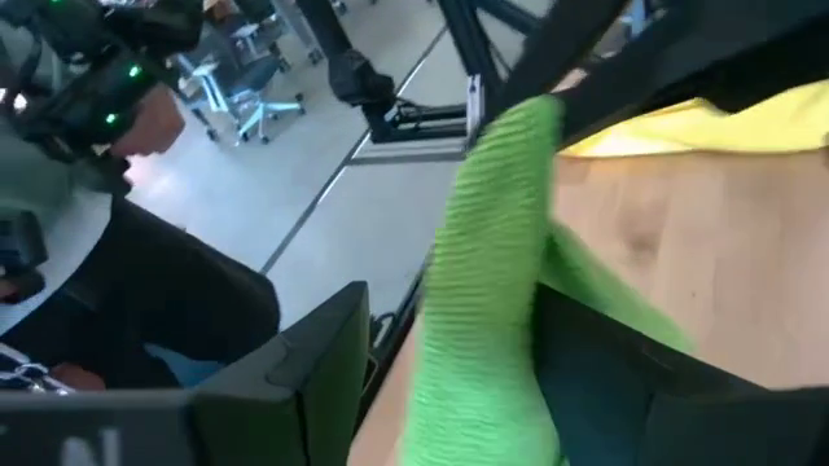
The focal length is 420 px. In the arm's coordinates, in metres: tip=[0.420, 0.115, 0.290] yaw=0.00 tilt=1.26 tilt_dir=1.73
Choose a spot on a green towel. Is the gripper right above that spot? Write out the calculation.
Green towel: at (520, 168)
Where the gripper would land: (452, 302)
Gap right in the image: about 0.028 m
Gap up in the image: about 0.008 m
Image right, in the arm's axes = (cos(yaw), sin(yaw)) = (cos(0.00), sin(0.00)) = (1.000, 0.000)
Image up, in the arm's axes = (-sin(yaw), cos(yaw)) = (0.000, 1.000)
Move = gap right * image right + gap up * image up = 0.028 * (1.000, 0.000) + 0.008 * (0.000, 1.000) = (0.028, 0.008) m
Goal = tip + move = (0.420, 0.115) + (0.028, 0.008) = (0.448, 0.123) m
Length of the move = sqrt(0.028^2 + 0.008^2) = 0.029 m
Lined up (within 0.02 m)? 0.029 >= 0.02, so no
